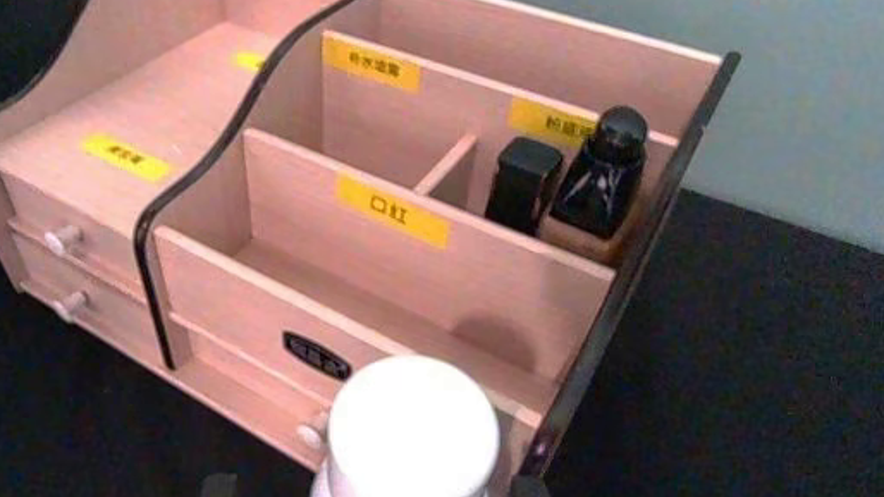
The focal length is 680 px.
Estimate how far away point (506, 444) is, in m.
0.215
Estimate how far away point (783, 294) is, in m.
0.366
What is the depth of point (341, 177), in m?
0.267
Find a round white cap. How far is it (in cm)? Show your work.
Pixel: (413, 434)
Endpoints: (329, 453), (497, 453)
Apparent size = 497 - 329 = 168 px
Actual size ≈ 3.4 cm
Depth = focal length × actual size / apparent size = 680 × 3.4 / 168 = 13.8 cm
